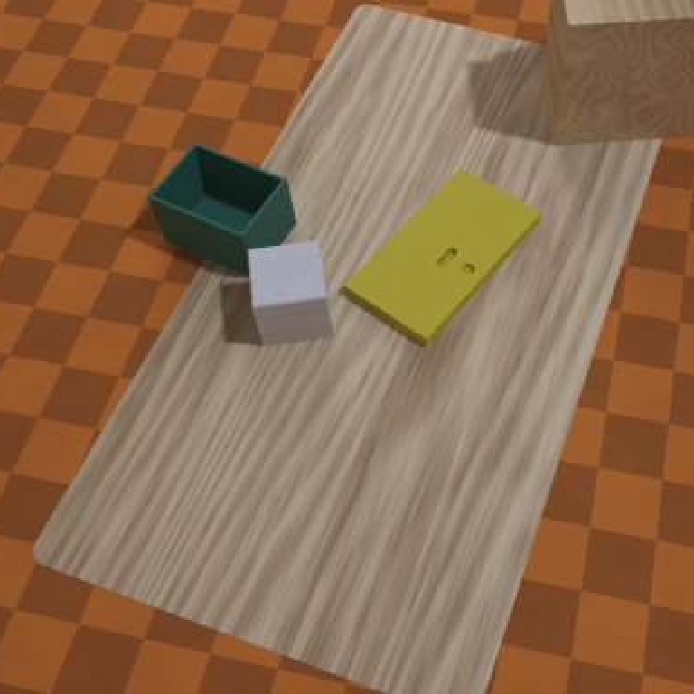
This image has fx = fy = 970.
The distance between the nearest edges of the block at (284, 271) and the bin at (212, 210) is 0.4 inches.
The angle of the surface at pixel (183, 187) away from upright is 0°.
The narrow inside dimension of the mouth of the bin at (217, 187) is 1.9 inches.
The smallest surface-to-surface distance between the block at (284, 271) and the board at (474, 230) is 0.4 inches.
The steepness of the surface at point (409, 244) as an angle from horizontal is 0°.
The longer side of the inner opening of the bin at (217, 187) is 2.6 inches.
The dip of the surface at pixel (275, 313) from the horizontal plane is 89°.
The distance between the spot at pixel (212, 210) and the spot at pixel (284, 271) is 4.4 inches.
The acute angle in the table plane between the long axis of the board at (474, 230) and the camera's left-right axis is 50°.
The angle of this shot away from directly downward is 32°.
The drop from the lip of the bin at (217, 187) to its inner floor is 1.7 inches.
